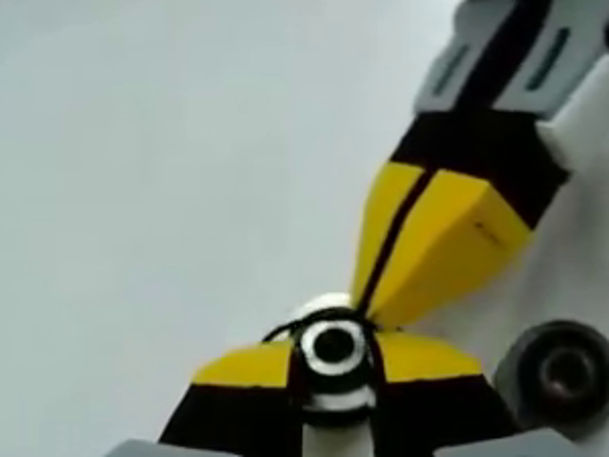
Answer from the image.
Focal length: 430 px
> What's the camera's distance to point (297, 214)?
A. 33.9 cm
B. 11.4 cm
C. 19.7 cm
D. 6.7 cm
C. 19.7 cm
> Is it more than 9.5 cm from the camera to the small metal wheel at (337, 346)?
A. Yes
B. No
A. Yes
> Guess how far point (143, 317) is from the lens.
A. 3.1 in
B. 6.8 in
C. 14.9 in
B. 6.8 in
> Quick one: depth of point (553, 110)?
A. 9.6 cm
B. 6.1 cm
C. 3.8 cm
A. 9.6 cm
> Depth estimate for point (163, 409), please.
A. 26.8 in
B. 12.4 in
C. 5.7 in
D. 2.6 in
C. 5.7 in
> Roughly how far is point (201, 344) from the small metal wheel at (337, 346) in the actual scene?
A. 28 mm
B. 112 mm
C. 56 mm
C. 56 mm
